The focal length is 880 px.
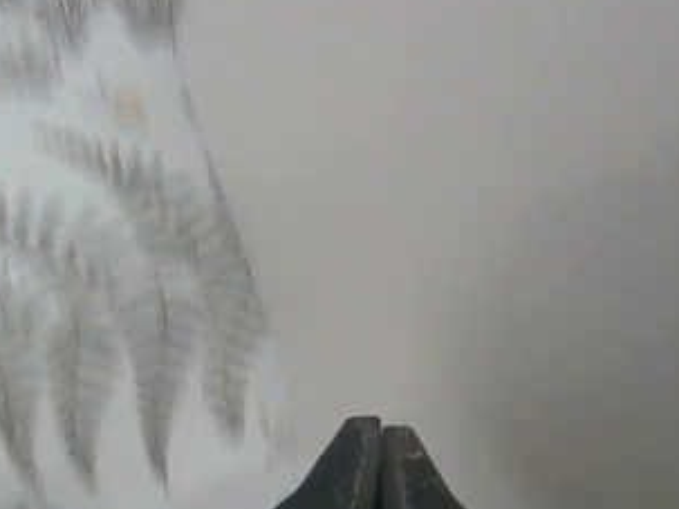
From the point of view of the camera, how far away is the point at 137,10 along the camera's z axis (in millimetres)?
272

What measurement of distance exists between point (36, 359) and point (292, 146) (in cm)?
8.9

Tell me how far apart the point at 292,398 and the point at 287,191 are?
0.063 metres

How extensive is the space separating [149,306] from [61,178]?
4.3 centimetres

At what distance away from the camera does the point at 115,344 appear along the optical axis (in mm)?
237

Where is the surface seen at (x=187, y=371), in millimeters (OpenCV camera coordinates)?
(-41, 32, 241)

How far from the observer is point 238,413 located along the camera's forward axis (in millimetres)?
241

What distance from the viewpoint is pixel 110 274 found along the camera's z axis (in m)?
0.243

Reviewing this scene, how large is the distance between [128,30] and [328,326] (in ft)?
0.382

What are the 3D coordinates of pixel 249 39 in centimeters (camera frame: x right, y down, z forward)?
(-2.1, -5.1, 21.6)

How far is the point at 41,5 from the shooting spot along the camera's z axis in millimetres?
263

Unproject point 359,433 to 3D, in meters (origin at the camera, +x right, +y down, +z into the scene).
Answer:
(0.003, 0.028, 0.135)

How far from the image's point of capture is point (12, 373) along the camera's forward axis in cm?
22.7

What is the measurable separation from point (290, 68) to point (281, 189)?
1.23 inches

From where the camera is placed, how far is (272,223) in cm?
22.6

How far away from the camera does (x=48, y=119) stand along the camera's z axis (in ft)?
0.829

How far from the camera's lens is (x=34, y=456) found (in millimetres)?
222
